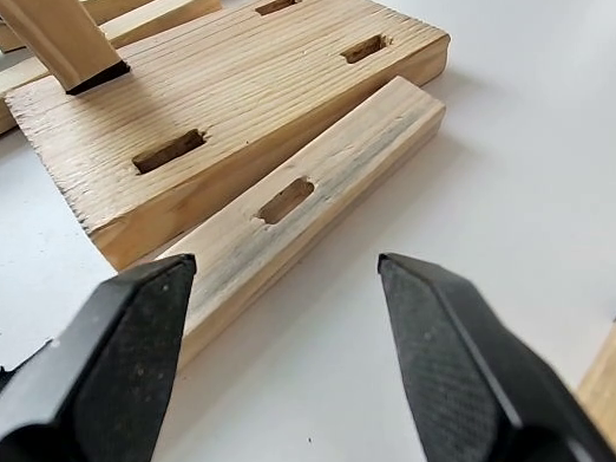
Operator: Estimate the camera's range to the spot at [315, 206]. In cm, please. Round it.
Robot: 14
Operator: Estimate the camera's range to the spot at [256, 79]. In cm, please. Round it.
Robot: 18
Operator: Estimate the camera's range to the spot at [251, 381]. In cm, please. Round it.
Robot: 12
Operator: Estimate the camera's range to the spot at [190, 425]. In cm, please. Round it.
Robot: 11
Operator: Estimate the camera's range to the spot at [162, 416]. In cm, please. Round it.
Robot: 8
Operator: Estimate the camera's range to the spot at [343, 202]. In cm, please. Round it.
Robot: 15
